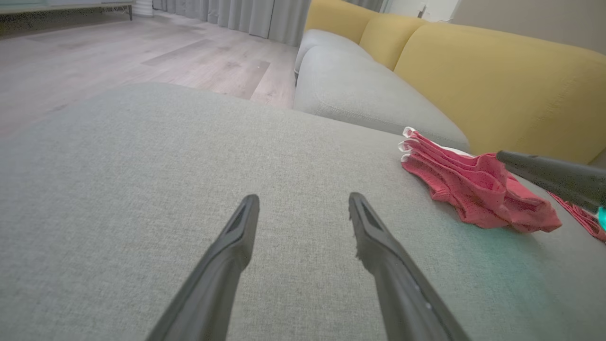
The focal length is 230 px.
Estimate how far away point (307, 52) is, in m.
1.533
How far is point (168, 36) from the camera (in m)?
2.149
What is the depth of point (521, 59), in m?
0.681
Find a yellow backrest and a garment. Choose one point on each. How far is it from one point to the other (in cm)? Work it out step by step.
Yellow backrest: pixel (497, 81), depth ≈ 74.6 cm
Garment: pixel (473, 189), depth ≈ 27.0 cm
Difference across the image ≈ 56.5 cm
Depth difference = 74.6 - 27.0 = 47.6 cm
Distance = √(difference across the image² + depth difference²) = √(56.5² + 47.6²) = 73.9 cm
